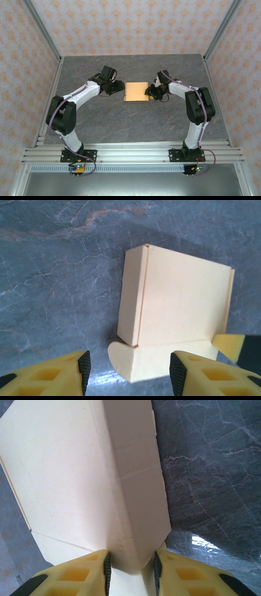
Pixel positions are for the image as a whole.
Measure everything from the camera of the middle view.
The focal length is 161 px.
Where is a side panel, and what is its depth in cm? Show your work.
Position in the image: (132, 298)
Opposite edges: (126, 342), (137, 246)
Size in the image = sqrt((137 - 126)^2 + (342 - 246)^2) = 97 px
True size: about 10.2 cm
Depth = focal length * true size / size in the image = 161 * 10.2 / 97 = 16.9 cm
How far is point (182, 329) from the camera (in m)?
0.192
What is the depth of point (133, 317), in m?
0.161
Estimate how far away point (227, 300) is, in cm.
22.6
